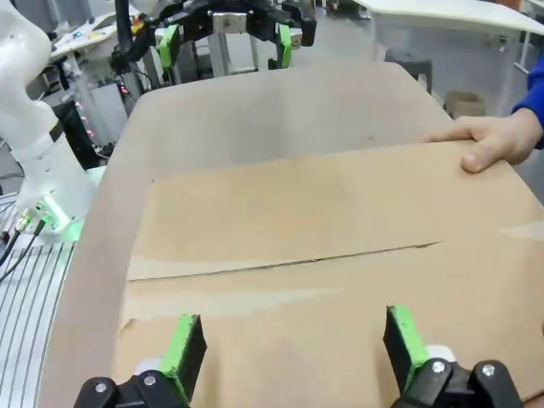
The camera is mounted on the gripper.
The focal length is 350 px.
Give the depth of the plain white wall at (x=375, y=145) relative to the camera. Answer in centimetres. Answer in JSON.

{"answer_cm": null}

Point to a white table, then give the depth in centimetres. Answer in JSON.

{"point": [441, 5], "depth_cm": 128.9}

